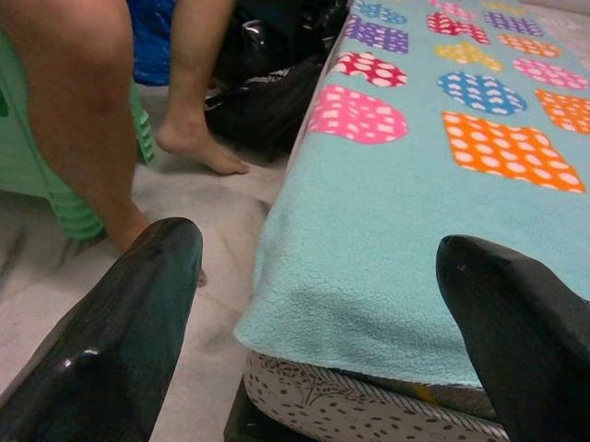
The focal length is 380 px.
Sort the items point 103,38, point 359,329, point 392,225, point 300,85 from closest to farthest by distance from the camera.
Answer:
1. point 359,329
2. point 392,225
3. point 103,38
4. point 300,85

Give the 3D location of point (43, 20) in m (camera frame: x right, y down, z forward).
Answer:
(-0.244, -0.190, 0.357)

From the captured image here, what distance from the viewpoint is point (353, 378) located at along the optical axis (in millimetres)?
260

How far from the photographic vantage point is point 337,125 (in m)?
0.41

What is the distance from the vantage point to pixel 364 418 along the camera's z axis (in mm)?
301

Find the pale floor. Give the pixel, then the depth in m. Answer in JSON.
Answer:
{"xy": [229, 230], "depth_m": 0.842}

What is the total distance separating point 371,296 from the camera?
241mm

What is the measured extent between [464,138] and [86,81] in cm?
42.4

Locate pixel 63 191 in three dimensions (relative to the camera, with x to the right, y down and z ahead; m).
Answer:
(-0.438, -0.052, 0.691)

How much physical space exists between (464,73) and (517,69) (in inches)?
5.71

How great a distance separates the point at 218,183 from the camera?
0.96 metres

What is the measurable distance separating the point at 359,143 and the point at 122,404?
1.164 ft

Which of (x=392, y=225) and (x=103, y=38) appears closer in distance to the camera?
(x=392, y=225)

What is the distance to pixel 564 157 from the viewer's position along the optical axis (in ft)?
1.45

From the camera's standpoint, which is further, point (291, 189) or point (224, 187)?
point (224, 187)

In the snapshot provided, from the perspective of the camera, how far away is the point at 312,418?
32.9 centimetres

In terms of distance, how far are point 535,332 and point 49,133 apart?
0.54 metres

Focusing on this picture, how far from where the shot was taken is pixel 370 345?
0.780ft
